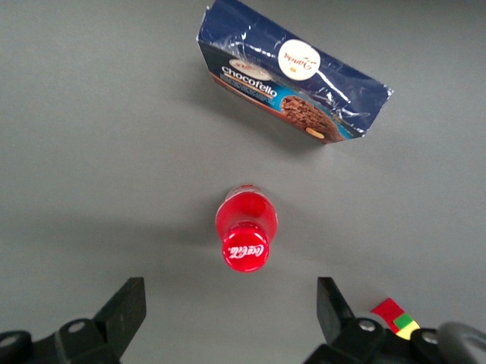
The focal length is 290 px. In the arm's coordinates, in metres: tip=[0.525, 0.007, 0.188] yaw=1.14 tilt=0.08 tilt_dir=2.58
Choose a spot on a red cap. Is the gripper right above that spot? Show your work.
Red cap: pixel (245, 246)
Where the gripper would land: (229, 272)
Offset right in the picture ~ 0.009 m
Offset up in the picture ~ 0.015 m
Picture right, in the arm's axes = (cos(yaw), sin(yaw)) = (cos(1.14), sin(1.14)) = (0.418, 0.909)
Picture up, in the arm's axes = (-sin(yaw), cos(yaw)) = (-0.909, 0.418)
Move = offset right * picture right + offset up * picture up = 0.009 * (0.418, 0.909) + 0.015 * (-0.909, 0.418) = (-0.010, 0.014) m
Goal = tip + move = (0.525, 0.007) + (-0.010, 0.014) = (0.515, 0.021) m
Length of the move = sqrt((-0.010)**2 + 0.014**2) = 0.017 m
Lined up (within 0.02 m)? 0.017 < 0.02, so yes
